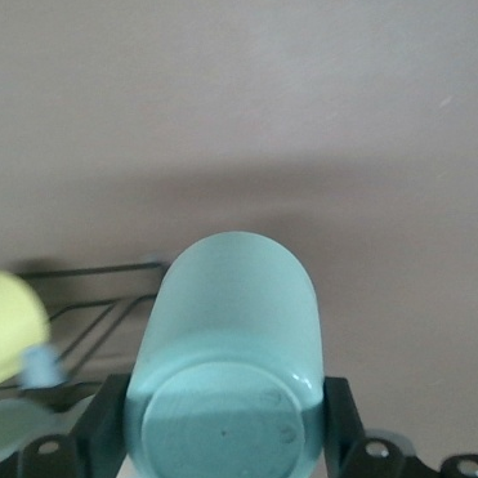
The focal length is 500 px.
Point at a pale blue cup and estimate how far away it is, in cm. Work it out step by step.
Location: (224, 398)
Opposite edges: (133, 375), (322, 375)
Size in pixels = 322 - 133 = 189 px
Real size ≈ 5.3 cm
Depth = focal length × real size / size in pixels = 500 × 5.3 / 189 = 14.0 cm
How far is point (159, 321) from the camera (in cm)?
15.7
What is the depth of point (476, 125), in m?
0.387
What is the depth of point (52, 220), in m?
0.417
